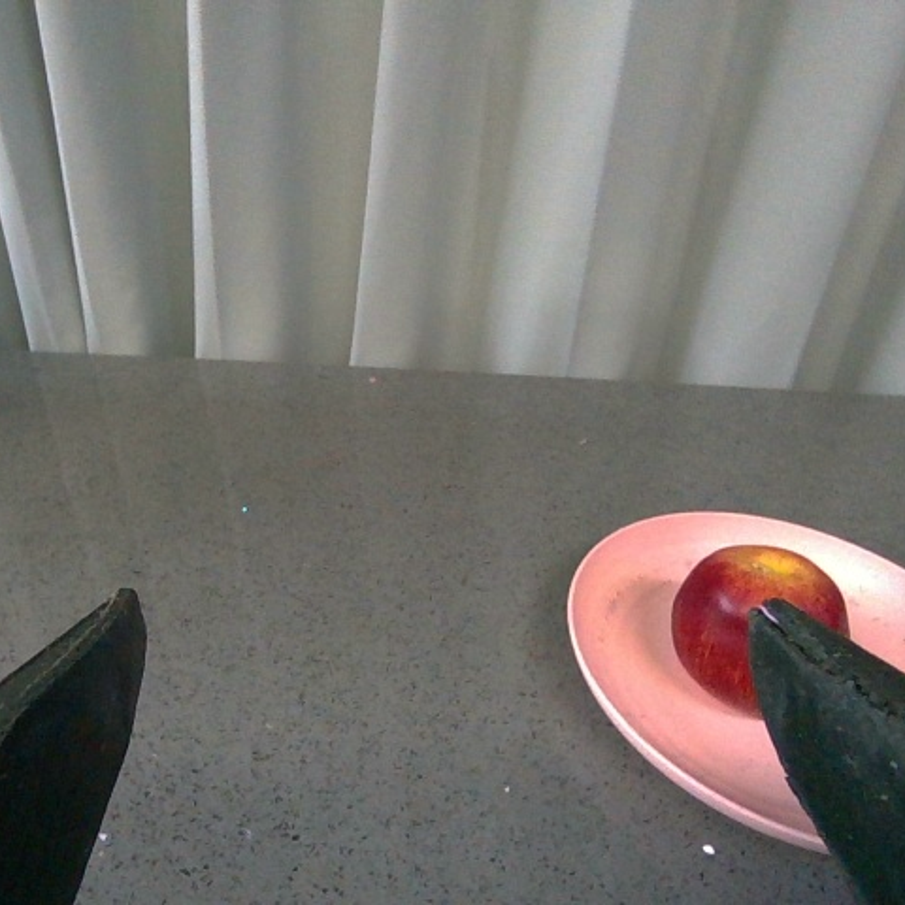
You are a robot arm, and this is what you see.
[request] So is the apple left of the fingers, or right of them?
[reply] right
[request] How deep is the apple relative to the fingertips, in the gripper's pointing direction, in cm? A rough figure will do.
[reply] 21
